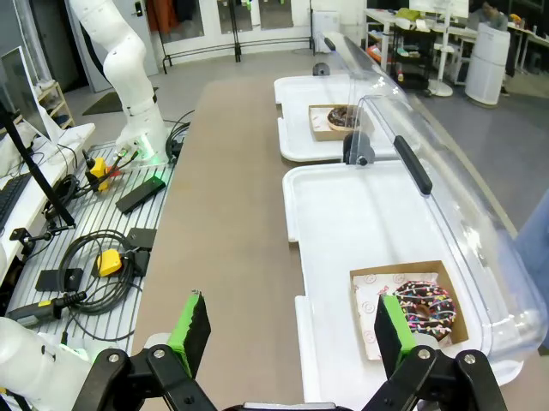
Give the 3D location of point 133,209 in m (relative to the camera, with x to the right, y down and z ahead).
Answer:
(-0.407, -0.009, 0.806)

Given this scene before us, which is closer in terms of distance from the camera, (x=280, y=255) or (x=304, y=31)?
(x=280, y=255)

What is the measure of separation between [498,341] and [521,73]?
18.947 ft

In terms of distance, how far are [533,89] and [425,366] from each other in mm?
5259

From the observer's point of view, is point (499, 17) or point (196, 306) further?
point (499, 17)

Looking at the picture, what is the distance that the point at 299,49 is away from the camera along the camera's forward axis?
3.82 m

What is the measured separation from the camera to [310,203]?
55.7cm

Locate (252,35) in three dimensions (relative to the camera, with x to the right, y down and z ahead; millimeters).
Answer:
(-352, -2355, 3667)

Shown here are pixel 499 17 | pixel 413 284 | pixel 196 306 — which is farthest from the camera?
pixel 499 17

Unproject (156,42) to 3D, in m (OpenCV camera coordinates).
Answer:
(-1.669, -2.321, 3.571)

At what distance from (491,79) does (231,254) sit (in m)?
3.42

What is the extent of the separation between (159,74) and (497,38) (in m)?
4.05

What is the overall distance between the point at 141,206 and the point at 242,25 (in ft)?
12.06

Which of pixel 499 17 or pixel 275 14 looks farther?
pixel 275 14

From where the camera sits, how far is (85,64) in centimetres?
340.5

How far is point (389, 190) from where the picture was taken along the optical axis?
567 millimetres

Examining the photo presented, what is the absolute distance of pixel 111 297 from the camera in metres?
0.60

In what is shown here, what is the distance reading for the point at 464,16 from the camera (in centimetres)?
239.5

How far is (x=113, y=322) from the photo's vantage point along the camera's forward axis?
0.57 metres

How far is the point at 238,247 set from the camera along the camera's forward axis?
1.657 feet

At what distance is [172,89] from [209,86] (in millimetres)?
2581

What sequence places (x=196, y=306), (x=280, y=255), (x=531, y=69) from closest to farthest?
(x=196, y=306), (x=280, y=255), (x=531, y=69)

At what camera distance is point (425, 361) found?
0.266ft
